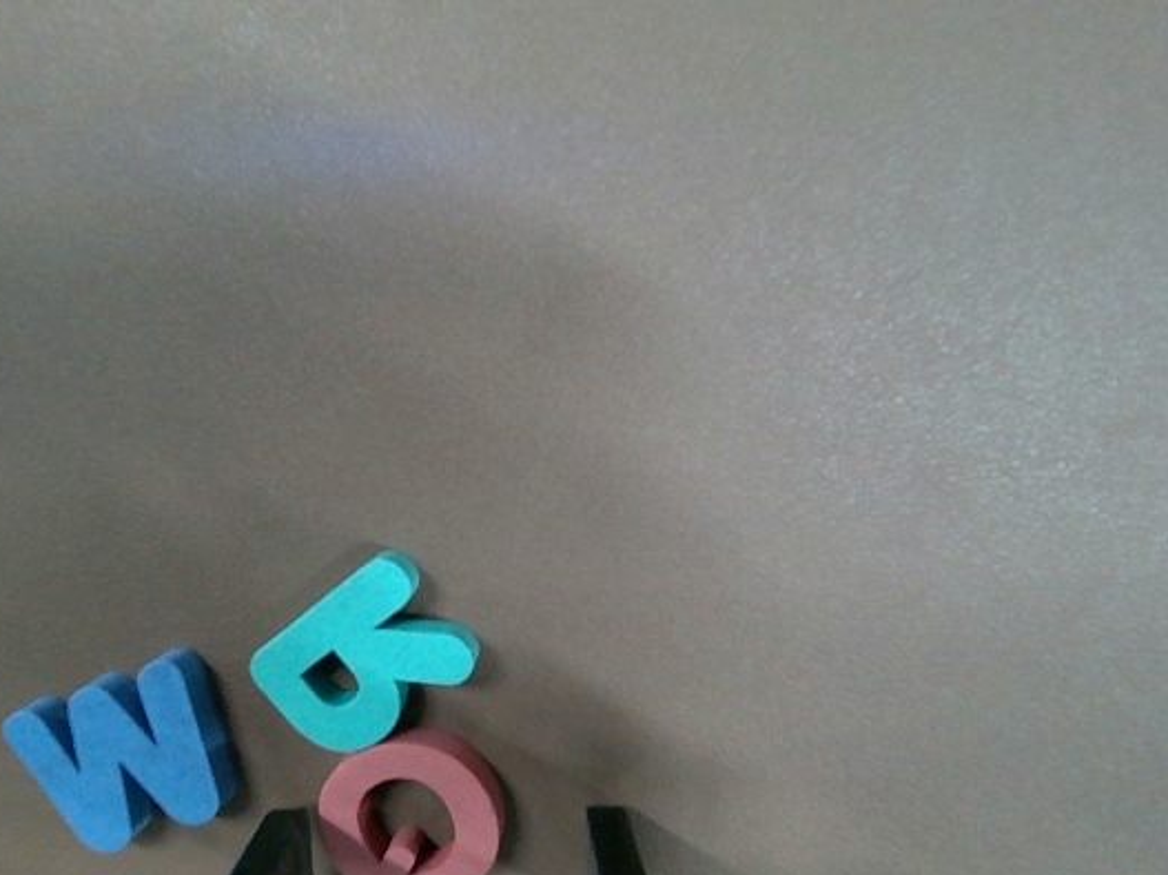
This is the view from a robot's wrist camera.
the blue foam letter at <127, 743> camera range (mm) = 152
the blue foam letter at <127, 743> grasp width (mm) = 35
